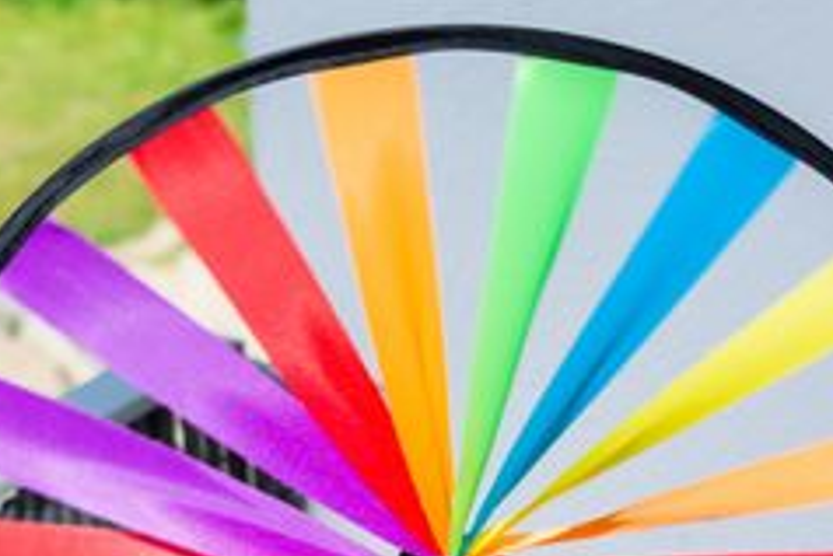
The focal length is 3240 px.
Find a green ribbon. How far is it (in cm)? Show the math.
Pixel: (526, 239)
Opposite edges: (453, 547), (568, 64)
Span in the image = sqrt((568 - 453)**2 + (547 - 64)**2) = 497 px
Real span ~ 16.0 cm
Distance = focal length * real span / span in the image = 3240 * 16.0 / 497 = 104.3 cm
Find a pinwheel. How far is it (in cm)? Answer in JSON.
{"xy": [460, 522], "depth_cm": 107.5}
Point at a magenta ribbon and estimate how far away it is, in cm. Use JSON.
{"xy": [148, 487], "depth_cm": 107.4}
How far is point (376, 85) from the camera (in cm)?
102.4
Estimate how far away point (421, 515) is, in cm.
107.0
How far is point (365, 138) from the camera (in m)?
1.030
